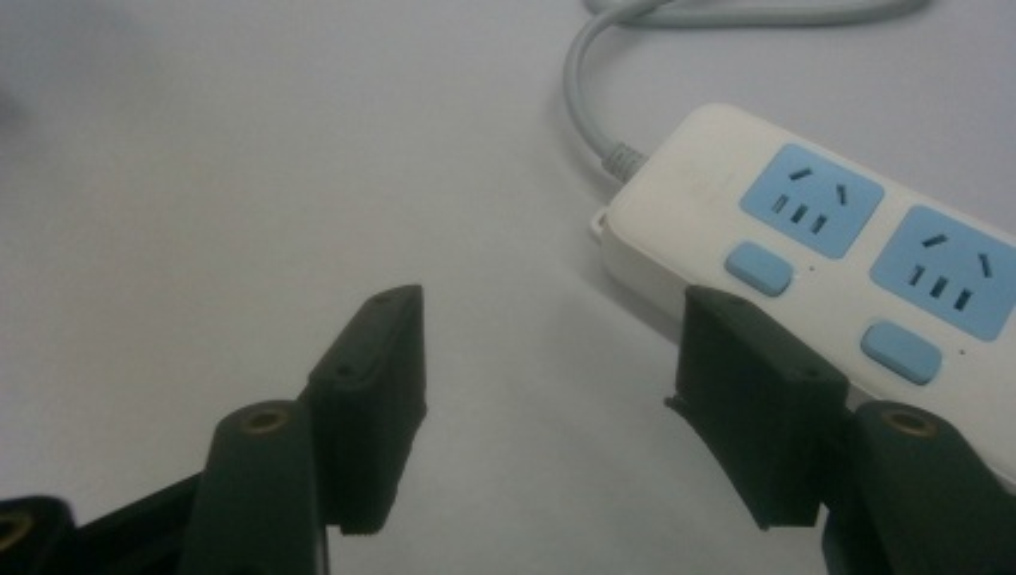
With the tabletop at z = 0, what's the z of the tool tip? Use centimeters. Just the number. 6.8
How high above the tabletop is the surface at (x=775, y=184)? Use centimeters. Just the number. 3.0
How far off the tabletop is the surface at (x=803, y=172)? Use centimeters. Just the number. 3.0
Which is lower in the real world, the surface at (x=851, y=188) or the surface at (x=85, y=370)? surface at (x=85, y=370)
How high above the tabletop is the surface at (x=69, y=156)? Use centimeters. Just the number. 0.0
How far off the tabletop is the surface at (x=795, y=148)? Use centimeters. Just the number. 2.9
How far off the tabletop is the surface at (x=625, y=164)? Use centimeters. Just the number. 1.9
